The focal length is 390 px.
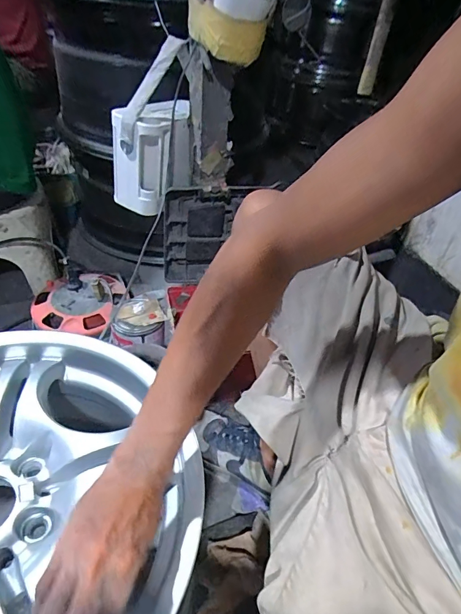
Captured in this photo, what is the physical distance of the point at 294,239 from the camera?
314mm

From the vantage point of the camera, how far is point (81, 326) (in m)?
0.774

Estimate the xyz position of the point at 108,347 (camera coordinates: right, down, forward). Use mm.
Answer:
(-170, 57, 536)

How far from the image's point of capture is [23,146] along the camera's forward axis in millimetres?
1194

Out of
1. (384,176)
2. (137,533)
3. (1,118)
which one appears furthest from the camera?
(1,118)

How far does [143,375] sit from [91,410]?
152 mm

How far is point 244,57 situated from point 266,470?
59.1cm

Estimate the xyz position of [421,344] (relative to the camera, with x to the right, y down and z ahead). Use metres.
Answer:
(0.201, 0.040, 0.411)

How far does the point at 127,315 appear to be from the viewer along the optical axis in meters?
0.738

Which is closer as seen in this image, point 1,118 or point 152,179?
point 152,179

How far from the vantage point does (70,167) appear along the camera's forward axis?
1.194 metres

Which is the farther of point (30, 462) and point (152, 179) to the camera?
point (152, 179)

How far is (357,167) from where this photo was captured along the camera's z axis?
277mm

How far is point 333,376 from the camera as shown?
17.47 inches

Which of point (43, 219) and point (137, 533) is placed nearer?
point (137, 533)

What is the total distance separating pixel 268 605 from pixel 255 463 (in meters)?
0.258

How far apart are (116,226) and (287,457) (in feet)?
2.604

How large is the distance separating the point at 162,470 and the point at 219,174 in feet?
1.698

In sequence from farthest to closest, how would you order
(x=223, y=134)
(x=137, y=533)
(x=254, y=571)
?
(x=223, y=134), (x=254, y=571), (x=137, y=533)

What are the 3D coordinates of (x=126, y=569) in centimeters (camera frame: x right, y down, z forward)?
(-8.1, 20.5, 29.5)

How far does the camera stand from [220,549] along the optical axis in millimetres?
540

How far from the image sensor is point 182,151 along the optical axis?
680mm

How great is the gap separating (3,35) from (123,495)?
127.1 cm
